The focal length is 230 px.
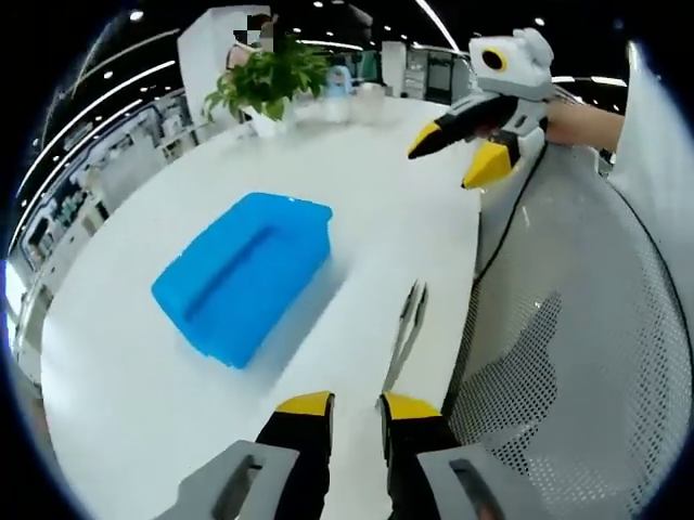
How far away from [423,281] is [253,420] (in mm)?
200

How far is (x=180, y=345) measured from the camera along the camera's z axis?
178 millimetres

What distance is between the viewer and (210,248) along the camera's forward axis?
0.211 m

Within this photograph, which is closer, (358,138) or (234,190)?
(234,190)

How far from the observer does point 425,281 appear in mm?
221

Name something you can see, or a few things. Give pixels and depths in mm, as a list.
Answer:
- table (358, 196): 319 mm

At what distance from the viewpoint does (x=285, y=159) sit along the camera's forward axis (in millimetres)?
433

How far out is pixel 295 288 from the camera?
0.675 feet

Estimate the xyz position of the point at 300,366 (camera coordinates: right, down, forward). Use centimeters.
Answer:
(-4.7, 6.8, 17.2)

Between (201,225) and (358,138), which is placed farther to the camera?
(358,138)

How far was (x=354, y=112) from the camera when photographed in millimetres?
614

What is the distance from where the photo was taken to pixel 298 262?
7.71 inches

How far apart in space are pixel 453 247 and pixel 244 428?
27.9cm

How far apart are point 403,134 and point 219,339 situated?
2.097ft

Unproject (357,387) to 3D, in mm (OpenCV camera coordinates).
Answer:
(-1, 80, 161)

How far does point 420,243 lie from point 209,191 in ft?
1.400

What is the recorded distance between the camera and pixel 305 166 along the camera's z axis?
15.68 inches

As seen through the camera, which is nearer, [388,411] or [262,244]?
[388,411]
